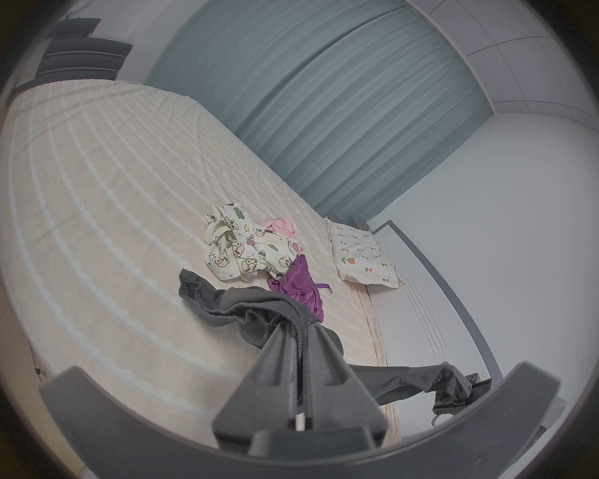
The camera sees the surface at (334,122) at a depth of 1264 millimetres.
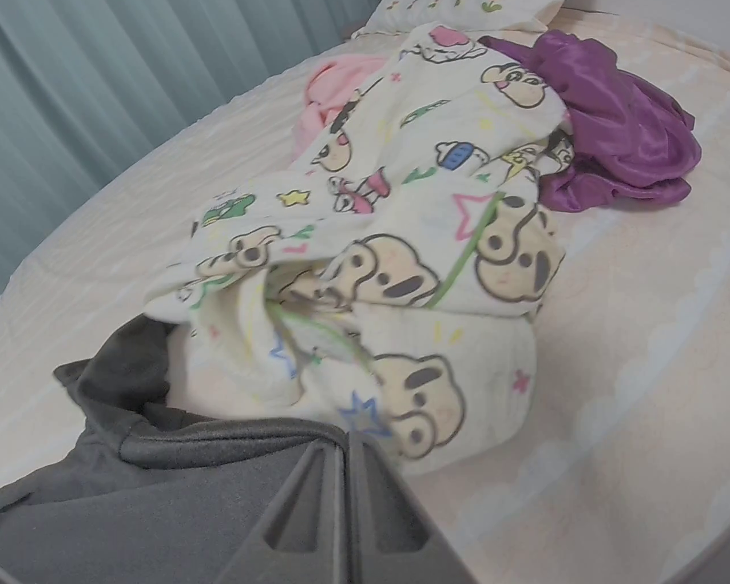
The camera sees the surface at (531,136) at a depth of 133 millimetres.
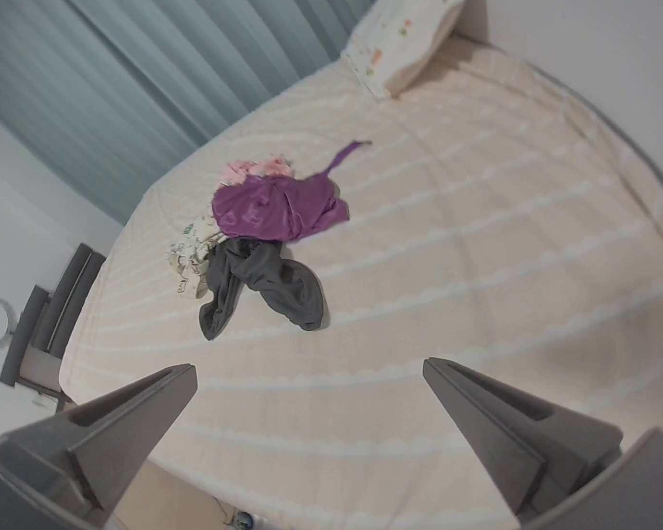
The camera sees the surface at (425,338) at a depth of 263 millimetres.
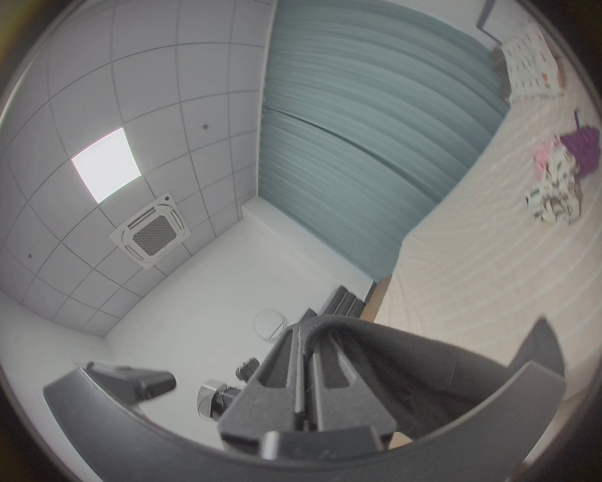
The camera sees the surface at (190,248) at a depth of 2596 millimetres.
